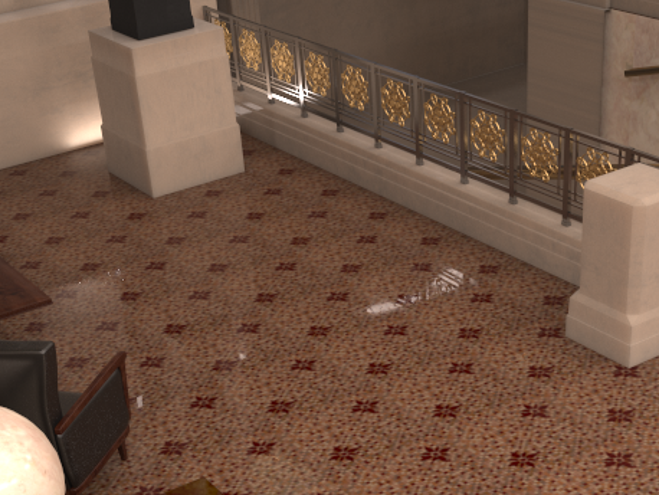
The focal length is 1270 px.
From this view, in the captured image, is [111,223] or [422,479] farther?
[111,223]

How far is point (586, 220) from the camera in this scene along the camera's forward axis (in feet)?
20.0

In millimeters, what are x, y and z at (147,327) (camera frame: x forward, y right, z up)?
(6844, -974, -424)

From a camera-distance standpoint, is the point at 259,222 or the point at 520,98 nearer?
the point at 259,222

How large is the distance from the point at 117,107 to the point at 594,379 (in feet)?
13.5

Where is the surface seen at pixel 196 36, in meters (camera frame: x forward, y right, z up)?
(8.51, -0.85, 1.31)

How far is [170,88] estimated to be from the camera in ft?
27.9

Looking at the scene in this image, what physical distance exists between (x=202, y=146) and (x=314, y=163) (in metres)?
0.79

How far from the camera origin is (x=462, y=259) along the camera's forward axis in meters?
7.34

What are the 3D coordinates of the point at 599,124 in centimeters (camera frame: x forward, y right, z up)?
(1255, 257, 114)

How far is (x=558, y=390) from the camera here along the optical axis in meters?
5.90

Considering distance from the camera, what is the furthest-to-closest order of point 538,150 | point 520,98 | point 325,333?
point 520,98 > point 538,150 > point 325,333

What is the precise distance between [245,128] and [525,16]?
12558 millimetres

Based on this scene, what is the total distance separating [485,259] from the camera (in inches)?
288

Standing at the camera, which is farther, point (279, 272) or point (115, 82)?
point (115, 82)

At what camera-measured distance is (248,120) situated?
31.6 feet

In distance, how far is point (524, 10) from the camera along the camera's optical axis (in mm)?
21353

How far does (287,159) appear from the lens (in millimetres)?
9132

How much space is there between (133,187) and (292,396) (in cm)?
322

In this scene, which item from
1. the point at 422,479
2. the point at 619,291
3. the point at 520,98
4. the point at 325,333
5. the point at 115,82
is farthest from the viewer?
the point at 520,98

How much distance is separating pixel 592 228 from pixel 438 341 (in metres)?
0.96

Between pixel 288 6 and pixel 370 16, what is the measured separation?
4.73 ft

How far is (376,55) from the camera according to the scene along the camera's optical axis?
20.0 meters
